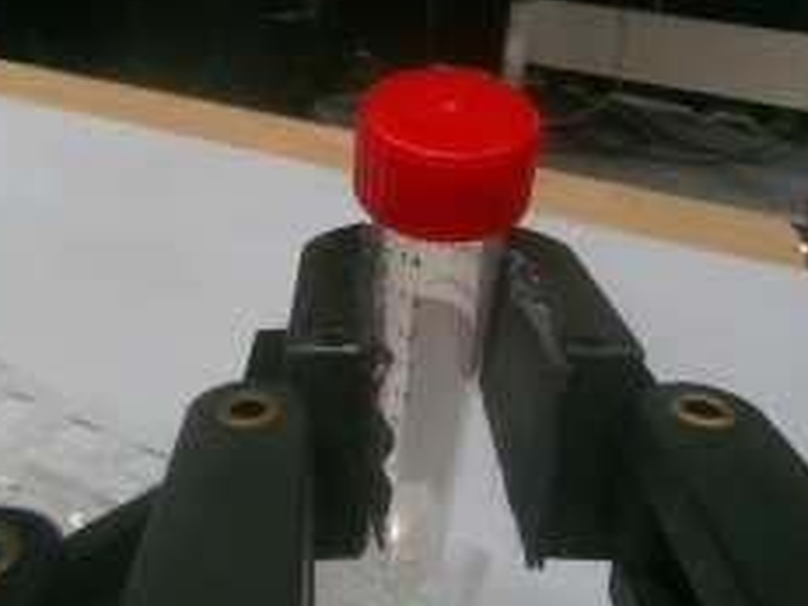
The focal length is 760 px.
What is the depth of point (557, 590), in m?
0.24
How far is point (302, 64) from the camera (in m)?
2.02
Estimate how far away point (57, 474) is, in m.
0.19
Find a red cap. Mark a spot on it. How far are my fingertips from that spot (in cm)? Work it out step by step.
Where the fingertips would meet: pixel (416, 295), depth ~ 11.2 cm
Red cap: pixel (445, 120), depth ~ 6.9 cm
Forward = object depth - fingertip depth = 6.9 - 11.2 = -4.3 cm
Right of the fingertips ~ -0.1 cm
Down from the fingertips ~ -1.8 cm
Distance = sqrt(forward**2 + right**2 + down**2) = sqrt((-4.3)**2 + (-0.1)**2 + (-1.8)**2) = 4.7 cm
